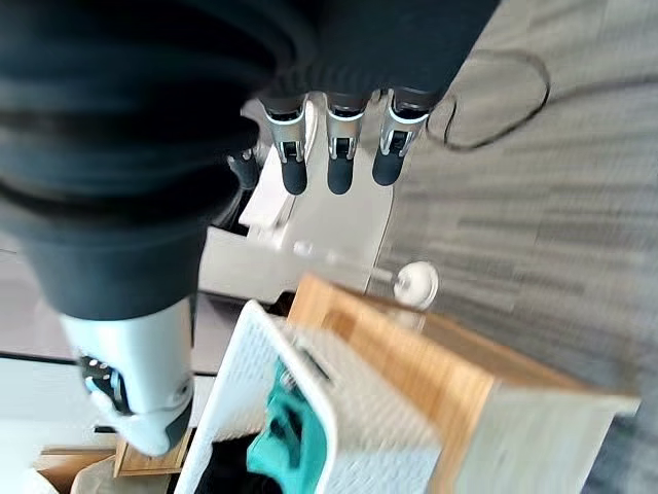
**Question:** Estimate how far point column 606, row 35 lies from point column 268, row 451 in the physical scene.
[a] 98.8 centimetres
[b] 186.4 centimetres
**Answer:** a

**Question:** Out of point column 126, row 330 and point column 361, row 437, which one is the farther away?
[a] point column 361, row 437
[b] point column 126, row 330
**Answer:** a

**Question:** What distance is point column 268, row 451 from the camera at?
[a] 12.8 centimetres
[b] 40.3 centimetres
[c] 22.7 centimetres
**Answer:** b

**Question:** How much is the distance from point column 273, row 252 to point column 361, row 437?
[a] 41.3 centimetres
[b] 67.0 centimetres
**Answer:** b

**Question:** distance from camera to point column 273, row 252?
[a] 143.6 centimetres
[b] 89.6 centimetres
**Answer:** b

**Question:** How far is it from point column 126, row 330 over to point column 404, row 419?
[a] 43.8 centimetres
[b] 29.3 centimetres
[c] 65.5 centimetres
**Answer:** b

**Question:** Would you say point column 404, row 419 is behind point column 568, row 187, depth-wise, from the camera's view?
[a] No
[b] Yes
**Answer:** a

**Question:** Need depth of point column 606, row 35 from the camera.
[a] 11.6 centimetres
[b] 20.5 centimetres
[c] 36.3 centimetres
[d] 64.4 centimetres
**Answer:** d

